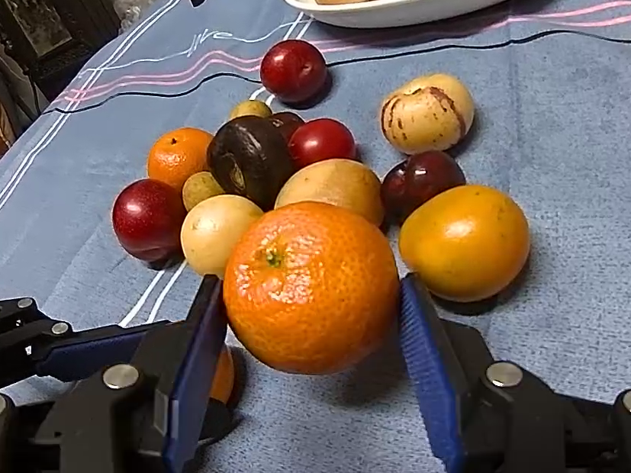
Determine if the small red tomato located at [323, 139] sits right or left of the speckled yellow fruit located at [467, 239] in the picture.
A: right
B: left
B
Which way across the photo must the speckled yellow fruit located at [467, 239] be dragged so that it reaches the mandarin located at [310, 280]? Select right or left.
A: right
B: left
B
Quick check: is the mandarin more than 2.5 centimetres wide?
A: No
B: Yes
B
With the camera as the reference point, is the small red tomato located at [323, 139] closer or farther than the mandarin?
A: farther
B: closer
A
